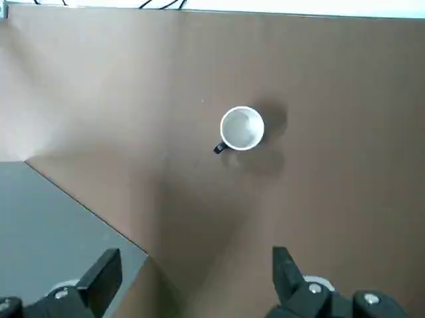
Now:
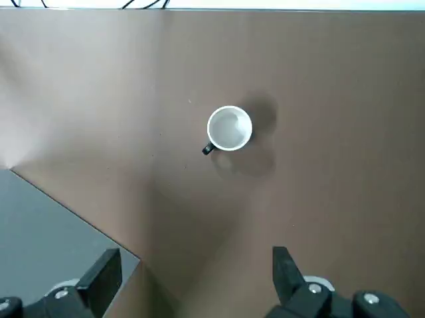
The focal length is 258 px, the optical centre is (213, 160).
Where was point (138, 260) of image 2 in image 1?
[146, 256]
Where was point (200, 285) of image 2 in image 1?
[207, 282]
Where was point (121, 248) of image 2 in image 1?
[128, 244]
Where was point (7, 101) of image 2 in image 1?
[23, 95]
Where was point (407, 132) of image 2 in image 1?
[415, 138]
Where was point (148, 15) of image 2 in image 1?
[164, 16]
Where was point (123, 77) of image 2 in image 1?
[138, 75]
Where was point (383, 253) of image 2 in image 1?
[388, 256]
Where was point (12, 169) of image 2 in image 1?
[26, 162]
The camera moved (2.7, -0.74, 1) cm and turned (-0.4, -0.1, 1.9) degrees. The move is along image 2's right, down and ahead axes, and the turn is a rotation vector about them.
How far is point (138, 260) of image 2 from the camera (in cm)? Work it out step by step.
In image 1: (146, 256)
Lens distortion: small
With the camera's turn undone = (146, 256) rotated by (0.4, 0.1, -1.9) degrees = (150, 256)
Parallax in x = 150 - 138 = 12 px
Pixels from centre = 150 - 213 = -63 px
Depth = (focal length * move right - pixels from centre * move ahead) / parallax = (258 * 2.7 - (-63) * 1) / 12 = (696.6 - (-63)) / 12 = 759.6 / 12 = 63.3 cm
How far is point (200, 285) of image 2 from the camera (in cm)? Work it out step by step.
In image 1: (207, 282)
Lens distortion: small
With the camera's turn undone = (207, 282) rotated by (0.4, 0.1, -1.9) degrees = (211, 280)
Parallax in x = 211 - 200 = 11 px
Pixels from centre = 211 - 213 = -2 px
Depth = (focal length * move right - pixels from centre * move ahead) / parallax = (258 * 2.7 - (-2) * 1) / 11 = (696.6 - (-2)) / 11 = 698.6 / 11 = 63.5 cm
